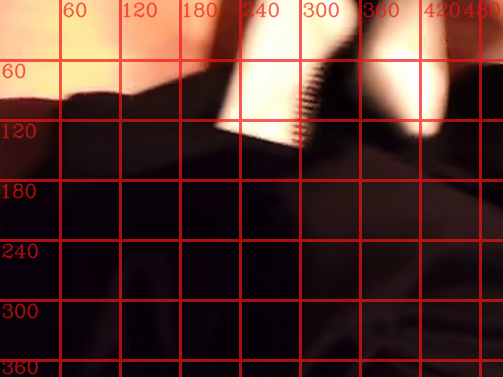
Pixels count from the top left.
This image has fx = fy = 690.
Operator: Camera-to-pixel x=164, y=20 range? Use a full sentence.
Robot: In camera coordinates, pixel x=164, y=20 has a depth of 186 millimeters.
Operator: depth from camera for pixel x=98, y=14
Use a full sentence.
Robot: Relative to the camera, pixel x=98, y=14 sits at a depth of 177 millimeters.
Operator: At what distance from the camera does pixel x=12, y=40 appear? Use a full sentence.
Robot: The camera's distance to pixel x=12, y=40 comes out to 167 millimeters.
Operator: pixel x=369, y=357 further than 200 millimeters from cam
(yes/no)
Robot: No.
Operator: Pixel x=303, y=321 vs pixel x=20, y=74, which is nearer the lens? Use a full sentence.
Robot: Comparing pixel x=303, y=321 with pixel x=20, y=74, the nearer to the camera is pixel x=303, y=321.
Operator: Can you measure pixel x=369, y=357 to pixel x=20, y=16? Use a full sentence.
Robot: The straight-line distance between pixel x=369, y=357 and pixel x=20, y=16 is 116 millimeters.
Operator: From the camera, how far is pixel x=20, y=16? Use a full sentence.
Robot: Pixel x=20, y=16 appears at a camera distance of 168 millimeters.
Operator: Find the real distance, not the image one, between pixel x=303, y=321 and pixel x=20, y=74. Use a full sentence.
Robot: A straight line from pixel x=303, y=321 to pixel x=20, y=74 would be 97 millimeters long.
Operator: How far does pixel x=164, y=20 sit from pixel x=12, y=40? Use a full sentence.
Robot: The segment joining pixel x=12, y=40 and pixel x=164, y=20 has a length of 39 millimeters.
